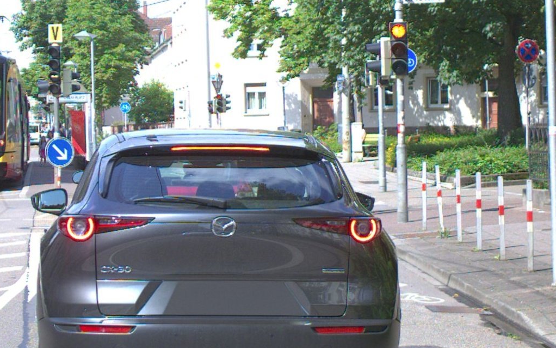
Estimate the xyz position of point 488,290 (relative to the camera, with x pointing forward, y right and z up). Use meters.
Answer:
(17.53, 1.96, -1.07)

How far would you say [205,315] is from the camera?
877cm

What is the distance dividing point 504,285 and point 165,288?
9.66 m

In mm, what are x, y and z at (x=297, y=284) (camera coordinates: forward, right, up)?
(8680, 90, -510)

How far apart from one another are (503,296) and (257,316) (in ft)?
26.9

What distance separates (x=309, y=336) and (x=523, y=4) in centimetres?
3938

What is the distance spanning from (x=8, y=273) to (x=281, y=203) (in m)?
10.5

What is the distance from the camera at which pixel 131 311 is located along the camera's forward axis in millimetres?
8904

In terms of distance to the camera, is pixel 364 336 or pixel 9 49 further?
pixel 9 49

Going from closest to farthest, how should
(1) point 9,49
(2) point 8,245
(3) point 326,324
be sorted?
(3) point 326,324 < (2) point 8,245 < (1) point 9,49

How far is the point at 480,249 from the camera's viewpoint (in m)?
21.9

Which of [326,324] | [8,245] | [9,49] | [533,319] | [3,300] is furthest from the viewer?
[9,49]

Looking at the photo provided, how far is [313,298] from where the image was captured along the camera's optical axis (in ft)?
28.2

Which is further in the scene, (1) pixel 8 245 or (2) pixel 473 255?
(1) pixel 8 245

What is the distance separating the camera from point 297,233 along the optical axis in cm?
869

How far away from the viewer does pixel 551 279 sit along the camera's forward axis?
707 inches

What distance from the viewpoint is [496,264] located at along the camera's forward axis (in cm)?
1960

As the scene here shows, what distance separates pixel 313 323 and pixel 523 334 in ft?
23.2

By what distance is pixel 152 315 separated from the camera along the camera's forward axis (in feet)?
28.5

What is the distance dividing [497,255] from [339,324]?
41.2ft

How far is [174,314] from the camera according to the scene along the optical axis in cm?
836

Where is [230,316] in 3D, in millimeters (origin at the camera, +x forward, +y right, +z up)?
(8794, -221, -664)

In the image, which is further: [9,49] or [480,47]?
[480,47]
